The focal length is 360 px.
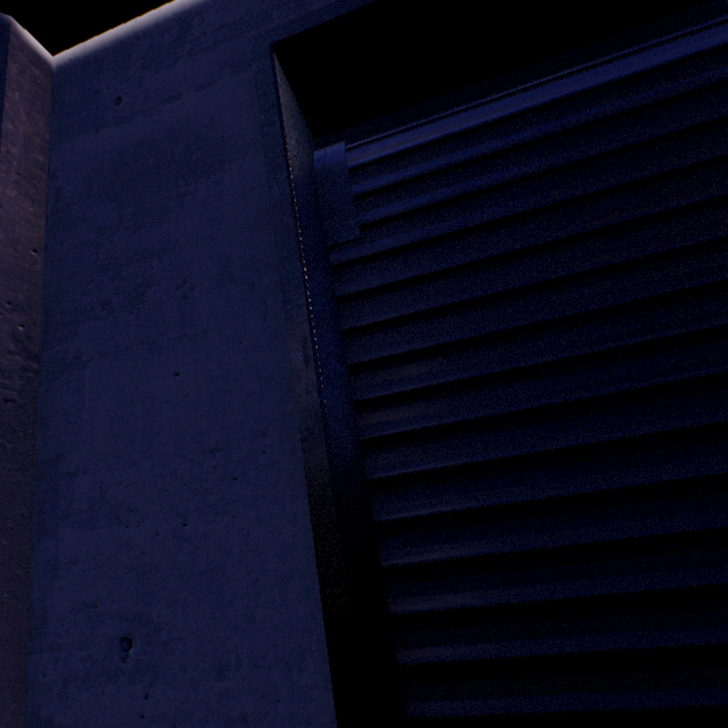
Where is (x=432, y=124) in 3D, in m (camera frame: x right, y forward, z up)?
(0.28, 1.48, 0.97)

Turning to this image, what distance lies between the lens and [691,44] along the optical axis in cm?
129

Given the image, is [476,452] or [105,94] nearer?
[476,452]

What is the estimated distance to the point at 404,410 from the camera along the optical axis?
1.25m

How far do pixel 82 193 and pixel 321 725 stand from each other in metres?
1.89

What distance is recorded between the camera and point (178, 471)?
1080 mm

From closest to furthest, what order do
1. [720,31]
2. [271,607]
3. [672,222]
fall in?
[271,607] < [672,222] < [720,31]

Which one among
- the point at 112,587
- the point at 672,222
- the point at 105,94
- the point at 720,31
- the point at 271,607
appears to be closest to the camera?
the point at 271,607

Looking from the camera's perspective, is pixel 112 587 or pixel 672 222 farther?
pixel 672 222

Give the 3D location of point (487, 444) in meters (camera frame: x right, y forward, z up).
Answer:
(0.40, 1.17, -0.26)

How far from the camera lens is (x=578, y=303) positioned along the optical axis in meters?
1.19

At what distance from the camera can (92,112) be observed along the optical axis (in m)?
1.49

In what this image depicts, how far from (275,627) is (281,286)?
3.00 ft

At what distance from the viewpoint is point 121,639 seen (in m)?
1.02

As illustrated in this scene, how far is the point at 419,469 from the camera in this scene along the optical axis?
120cm

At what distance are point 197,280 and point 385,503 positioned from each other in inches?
38.0

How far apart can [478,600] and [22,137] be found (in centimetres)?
232

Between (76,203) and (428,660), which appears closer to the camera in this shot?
(428,660)

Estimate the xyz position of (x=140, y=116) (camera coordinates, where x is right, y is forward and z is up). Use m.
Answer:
(-0.87, 1.42, 0.97)

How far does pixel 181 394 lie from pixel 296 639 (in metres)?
0.75

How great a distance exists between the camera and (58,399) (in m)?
1.24

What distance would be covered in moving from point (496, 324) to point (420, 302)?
275 millimetres

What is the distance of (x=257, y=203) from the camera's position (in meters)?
1.21
